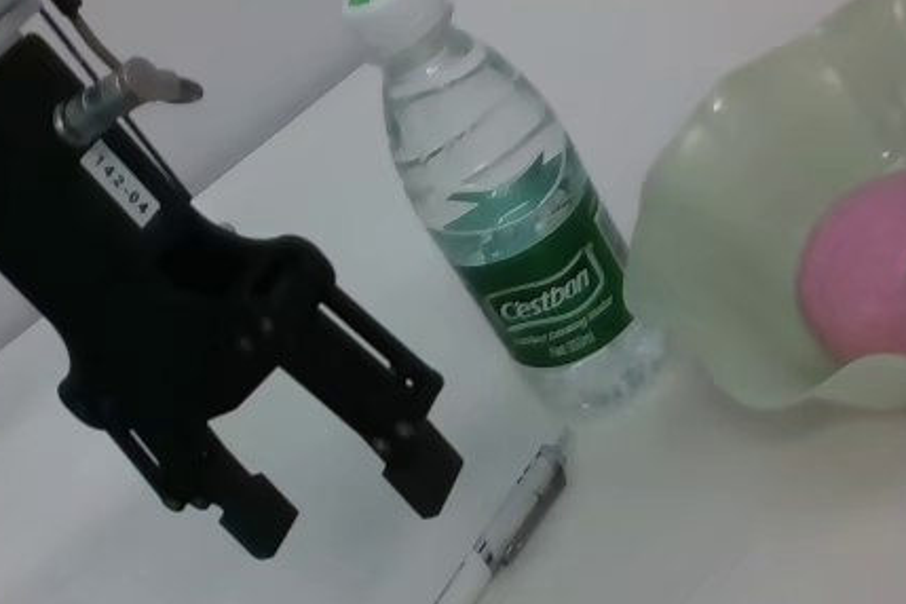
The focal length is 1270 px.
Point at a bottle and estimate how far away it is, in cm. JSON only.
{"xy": [491, 172], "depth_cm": 42.9}
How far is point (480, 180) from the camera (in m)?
0.43
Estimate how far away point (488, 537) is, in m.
0.46
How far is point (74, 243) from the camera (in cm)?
34.0
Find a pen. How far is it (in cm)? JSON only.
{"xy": [541, 480], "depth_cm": 46.4}
